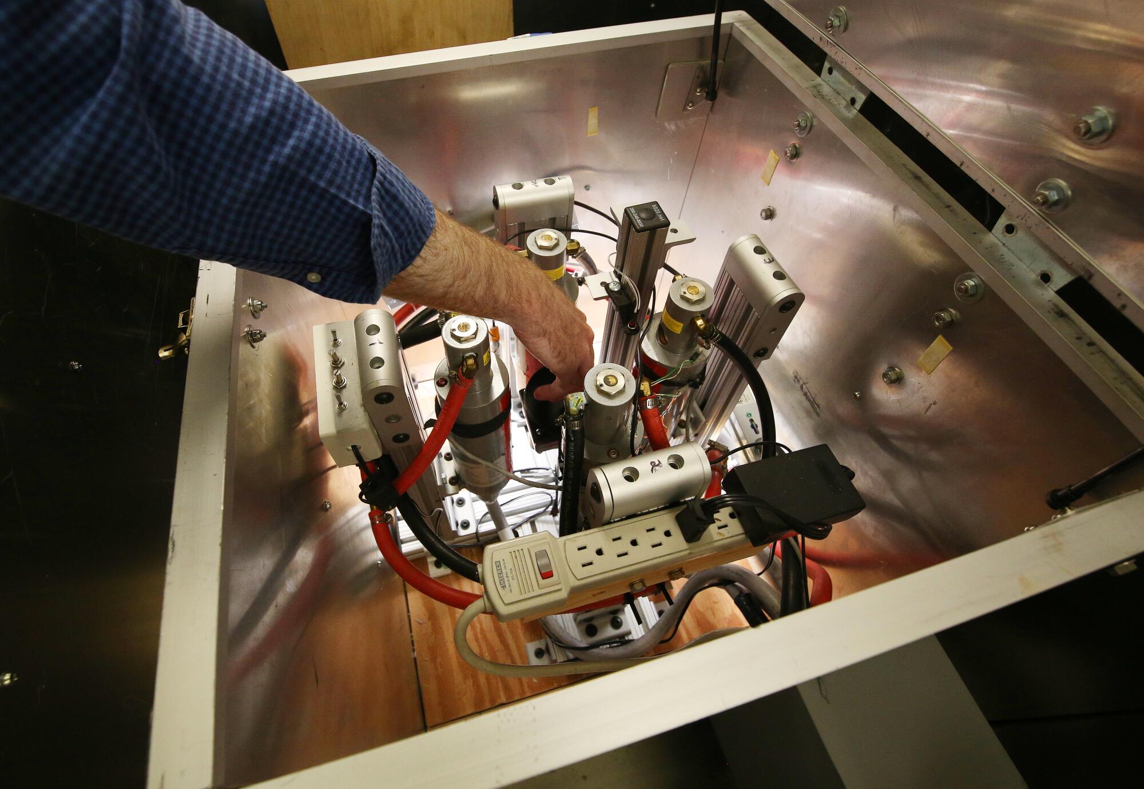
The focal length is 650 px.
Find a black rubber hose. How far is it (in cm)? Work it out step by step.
Position in the image: (754, 389)
Edges: (721, 331), (777, 449)
Span in the image = √((777 - 721)² + (449 - 331)²) = 131 px
Physical span ≈ 15.5 cm
Depth = focal length × physical span / span in the image = 650 × 15.5 / 131 = 76.9 cm
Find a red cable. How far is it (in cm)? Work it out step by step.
Position in the image: (435, 434)
Edges: (399, 494), (468, 378)
Span in the image = √((468 - 399)² + (494 - 378)²) = 135 px
Physical span ≈ 14.5 cm
Depth = focal length × physical span / span in the image = 650 × 14.5 / 135 = 69.8 cm
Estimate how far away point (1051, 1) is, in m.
0.563
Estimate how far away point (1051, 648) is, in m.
0.614
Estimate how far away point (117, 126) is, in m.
0.416
